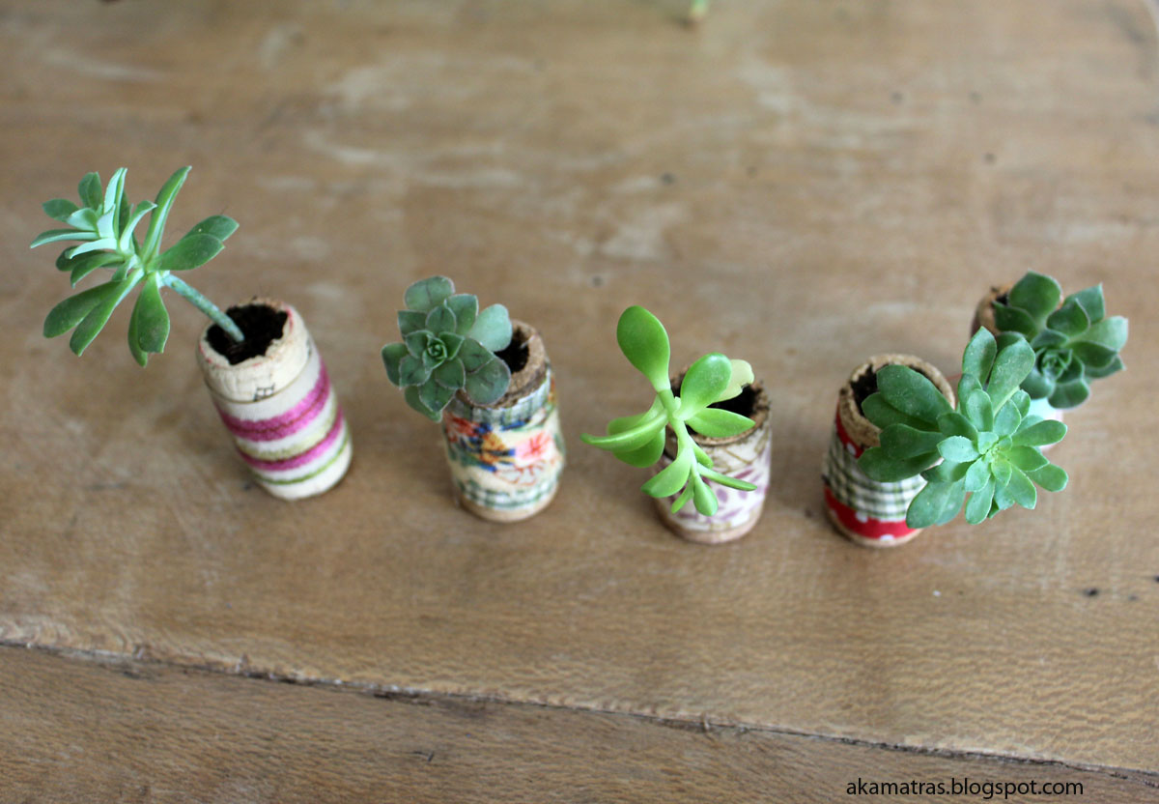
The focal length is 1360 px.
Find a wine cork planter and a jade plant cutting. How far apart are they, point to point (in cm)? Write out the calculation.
Wine cork planter: at (278, 405), depth ≈ 28.5 cm
Jade plant cutting: at (676, 416), depth ≈ 26.1 cm
Difference across the image ≈ 8.2 cm
Depth difference = 28.5 - 26.1 = 2.4 cm
Straight-line distance = √(difference across the image² + depth difference²) = √(8.2² + 2.4²) = 8.5 cm
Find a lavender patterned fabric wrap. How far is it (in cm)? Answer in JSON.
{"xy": [728, 499], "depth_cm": 28.9}
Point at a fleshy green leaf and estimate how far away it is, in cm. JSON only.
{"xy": [162, 210], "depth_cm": 26.2}
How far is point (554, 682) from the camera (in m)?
0.282
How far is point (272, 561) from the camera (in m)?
0.302
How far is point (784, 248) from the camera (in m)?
0.359
